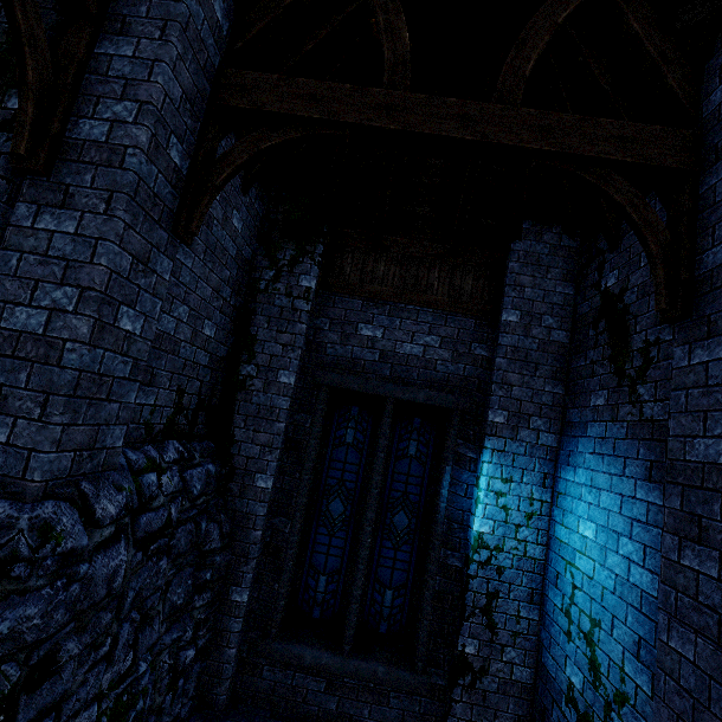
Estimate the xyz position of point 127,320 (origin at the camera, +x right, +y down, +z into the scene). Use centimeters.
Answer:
(-184, -32, 299)

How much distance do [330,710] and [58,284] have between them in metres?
5.97

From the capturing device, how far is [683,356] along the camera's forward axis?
3.07 metres

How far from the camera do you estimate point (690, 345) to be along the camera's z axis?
3.02 meters

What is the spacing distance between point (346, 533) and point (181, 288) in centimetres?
414

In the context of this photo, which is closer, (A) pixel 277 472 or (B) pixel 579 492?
(B) pixel 579 492

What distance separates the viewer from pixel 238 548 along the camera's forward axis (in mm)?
5138

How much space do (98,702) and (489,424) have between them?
16.1 feet

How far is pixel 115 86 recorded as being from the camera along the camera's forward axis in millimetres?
2909

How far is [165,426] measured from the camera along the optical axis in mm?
4329

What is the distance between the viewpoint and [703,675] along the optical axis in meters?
2.41

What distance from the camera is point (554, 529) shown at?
5120mm

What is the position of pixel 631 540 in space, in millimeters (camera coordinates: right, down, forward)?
(2634, 1750, 3669)

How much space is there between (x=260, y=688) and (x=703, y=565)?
5409 mm

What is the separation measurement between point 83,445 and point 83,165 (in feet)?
6.76

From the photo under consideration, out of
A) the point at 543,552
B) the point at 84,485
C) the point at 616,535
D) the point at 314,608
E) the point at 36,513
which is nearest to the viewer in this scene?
the point at 36,513

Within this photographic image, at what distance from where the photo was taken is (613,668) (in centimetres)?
359

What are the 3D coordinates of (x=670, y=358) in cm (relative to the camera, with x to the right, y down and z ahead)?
(295, -2, 361)

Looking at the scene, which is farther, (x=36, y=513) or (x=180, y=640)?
(x=180, y=640)

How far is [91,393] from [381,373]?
378 cm

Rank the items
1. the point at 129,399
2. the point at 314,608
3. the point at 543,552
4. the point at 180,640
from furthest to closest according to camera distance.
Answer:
1. the point at 314,608
2. the point at 543,552
3. the point at 180,640
4. the point at 129,399

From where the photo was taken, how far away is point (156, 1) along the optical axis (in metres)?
3.03

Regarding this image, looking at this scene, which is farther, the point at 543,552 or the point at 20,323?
the point at 543,552
